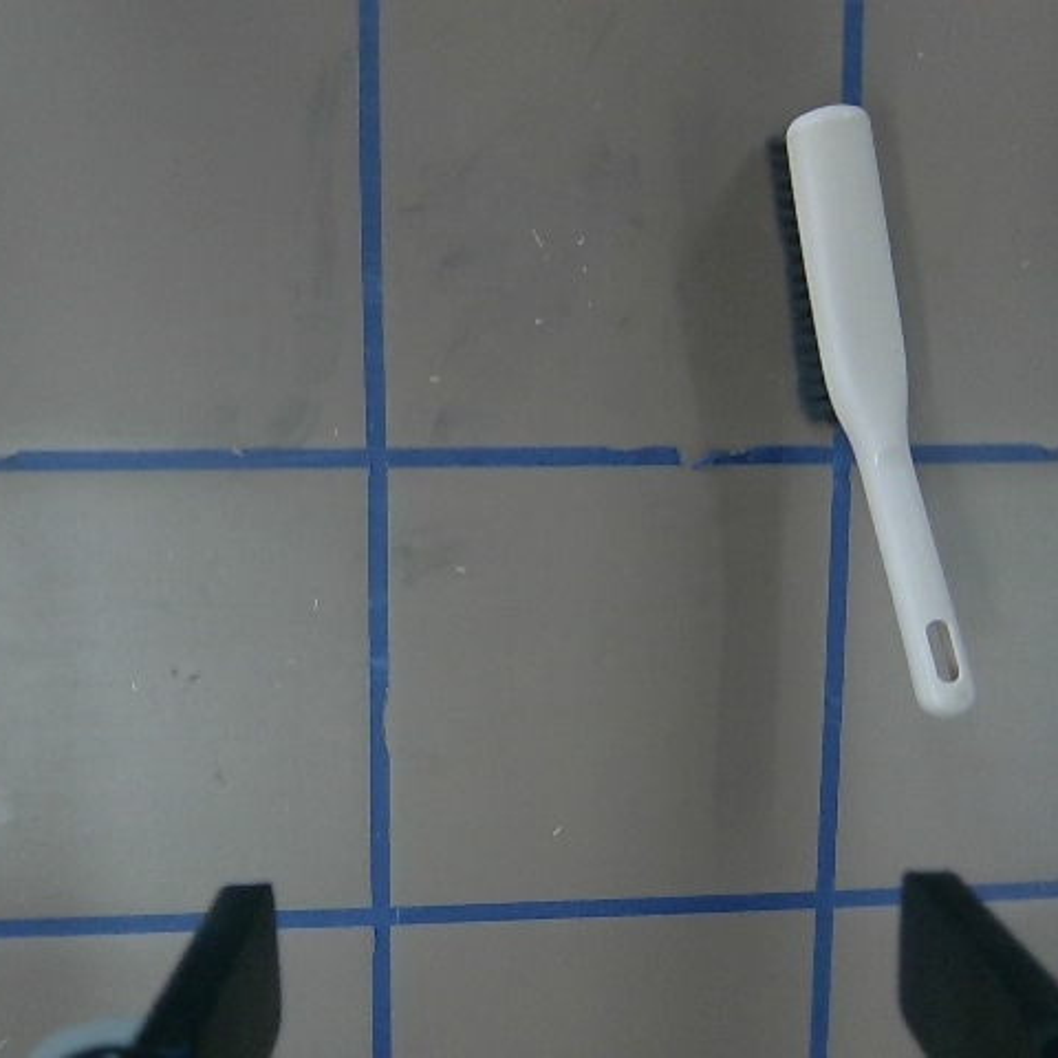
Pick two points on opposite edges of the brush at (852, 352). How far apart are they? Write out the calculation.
True size ≈ 26.6 cm
Edge pixels: (808, 112), (915, 695)
Size in pixels = √((915 - 808)² + (695 - 112)²) = 593 px
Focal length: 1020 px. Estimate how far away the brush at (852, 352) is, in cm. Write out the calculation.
Depth = focal length × true size / size in pixels = 1020 × 26.6 / 593 = 45.8 cm
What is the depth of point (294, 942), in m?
0.534
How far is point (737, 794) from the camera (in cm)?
54.0
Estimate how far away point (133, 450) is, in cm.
49.9
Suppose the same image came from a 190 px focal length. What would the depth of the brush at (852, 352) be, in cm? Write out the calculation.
Depth = focal length × true size / size in pixels = 190 × 26.6 / 593 = 8.5 cm
